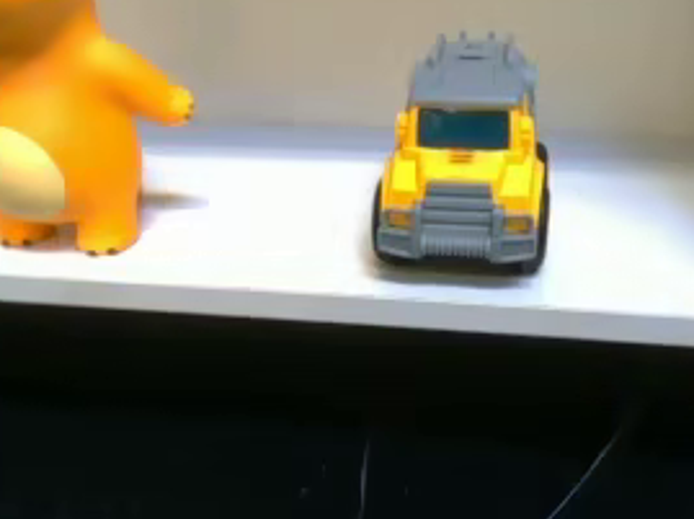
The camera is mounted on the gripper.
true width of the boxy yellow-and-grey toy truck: 5.3 cm.
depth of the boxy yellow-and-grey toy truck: 28.8 cm.
